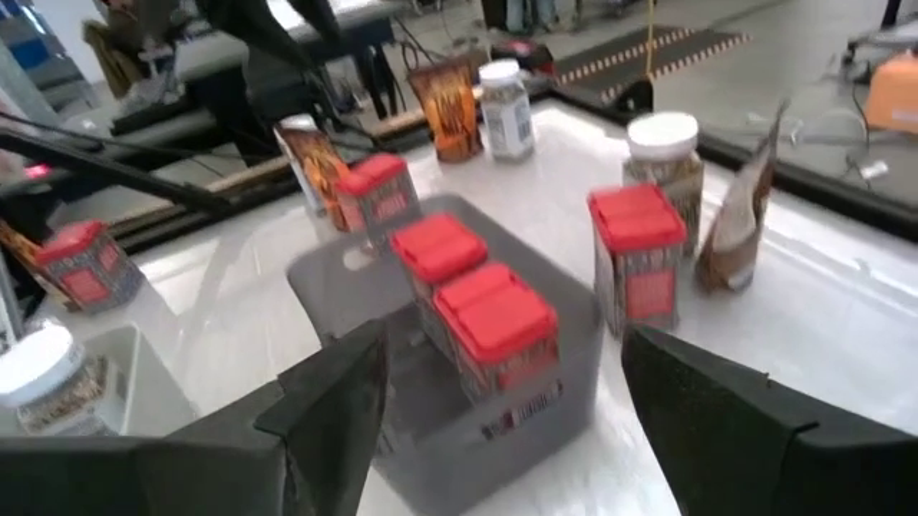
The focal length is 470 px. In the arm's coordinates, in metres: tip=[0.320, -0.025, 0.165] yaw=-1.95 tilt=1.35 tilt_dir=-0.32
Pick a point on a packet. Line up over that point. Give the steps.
Packet: pixel (739, 215)
Going straight down, the gripper lands: below the picture
Offset right in the picture ~ 0.149 m
Offset up in the picture ~ 0.190 m
Picture right, in the arm's axes = (cos(yaw), sin(yaw)) = (cos(-1.95), sin(-1.95)) = (-0.370, -0.929)
Picture up, in the arm's axes = (-sin(yaw), cos(yaw)) = (0.929, -0.370)
Move = offset right * picture right + offset up * picture up = 0.149 * (-0.370, -0.929) + 0.190 * (0.929, -0.370) = (0.121, -0.209) m
Target = tip + move = (0.320, -0.025) + (0.121, -0.209) = (0.441, -0.234) m
Length of the move = sqrt(0.121**2 + (-0.209)**2) = 0.241 m
Lined up to begin with (within 0.02 m)? 0.241 >= 0.02, so no
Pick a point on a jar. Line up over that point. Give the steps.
Jar: pixel (663, 159)
Going straight down, the gripper lands: below the picture
Offset right in the picture ~ 0.112 m
Offset up in the picture ~ 0.223 m
Picture right, in the arm's axes = (cos(yaw), sin(yaw)) = (cos(-1.95), sin(-1.95)) = (-0.370, -0.929)
Picture up, in the arm's axes = (-sin(yaw), cos(yaw)) = (0.929, -0.370)
Move = offset right * picture right + offset up * picture up = 0.112 * (-0.370, -0.929) + 0.223 * (0.929, -0.370) = (0.166, -0.187) m
Target = tip + move = (0.320, -0.025) + (0.166, -0.187) = (0.486, -0.212) m
Length of the move = sqrt(0.166**2 + (-0.187)**2) = 0.250 m
Lined up to begin with (within 0.02 m)? 0.250 >= 0.02, so no
